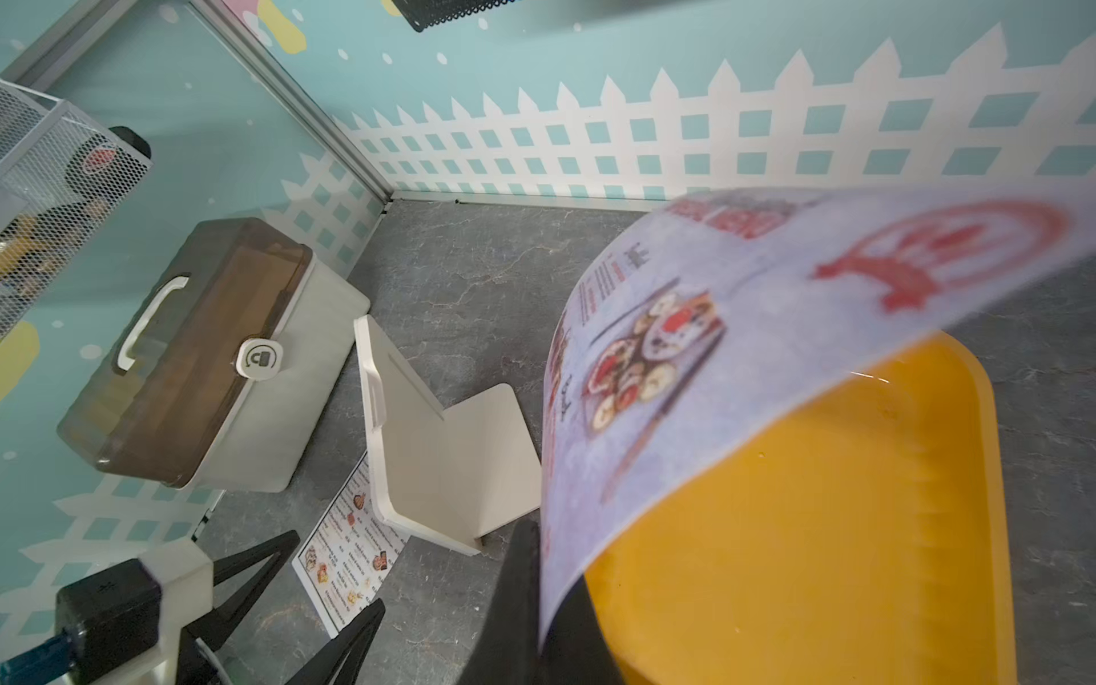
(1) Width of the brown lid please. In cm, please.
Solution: 17.8 cm
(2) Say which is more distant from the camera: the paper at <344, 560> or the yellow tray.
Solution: the paper
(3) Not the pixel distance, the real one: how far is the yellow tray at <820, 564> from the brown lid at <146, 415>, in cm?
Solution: 67.9 cm
